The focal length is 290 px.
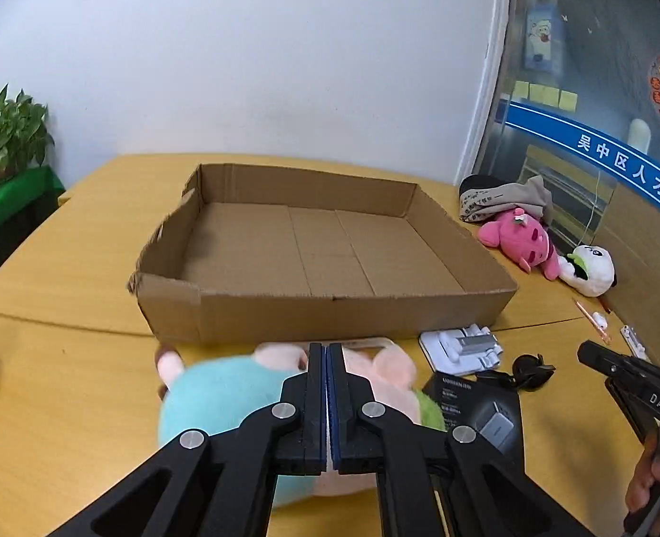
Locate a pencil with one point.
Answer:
(590,318)

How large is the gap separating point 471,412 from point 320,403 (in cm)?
18.9

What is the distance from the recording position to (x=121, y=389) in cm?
20.0

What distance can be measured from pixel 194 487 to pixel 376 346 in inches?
10.74

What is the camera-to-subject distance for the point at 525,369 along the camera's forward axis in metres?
0.296

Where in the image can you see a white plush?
[591, 270]

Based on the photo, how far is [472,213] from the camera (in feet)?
2.404

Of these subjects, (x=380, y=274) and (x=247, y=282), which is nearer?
(x=247, y=282)

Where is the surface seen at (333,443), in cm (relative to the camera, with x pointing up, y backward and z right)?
(-4.8, -7.0, 0.1)

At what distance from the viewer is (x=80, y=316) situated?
24.4cm

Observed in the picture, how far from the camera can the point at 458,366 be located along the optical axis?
289 mm

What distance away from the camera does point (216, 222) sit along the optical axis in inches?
17.78

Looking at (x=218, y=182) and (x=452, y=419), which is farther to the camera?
(x=218, y=182)

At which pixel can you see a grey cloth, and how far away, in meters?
(503, 199), 0.671 meters

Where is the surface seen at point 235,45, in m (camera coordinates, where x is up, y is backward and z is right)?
(0.698, -0.682, -0.285)

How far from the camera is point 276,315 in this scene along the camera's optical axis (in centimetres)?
24.5

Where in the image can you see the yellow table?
[61, 242]

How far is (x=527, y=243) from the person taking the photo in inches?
21.45

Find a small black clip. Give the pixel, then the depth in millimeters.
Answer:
(532, 370), 288 millimeters

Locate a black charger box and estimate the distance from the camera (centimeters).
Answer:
[484, 413], 20.5 centimeters

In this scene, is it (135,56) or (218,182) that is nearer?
(218,182)

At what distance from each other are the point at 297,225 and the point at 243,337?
27.7 cm

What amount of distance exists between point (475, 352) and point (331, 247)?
26.4 centimetres
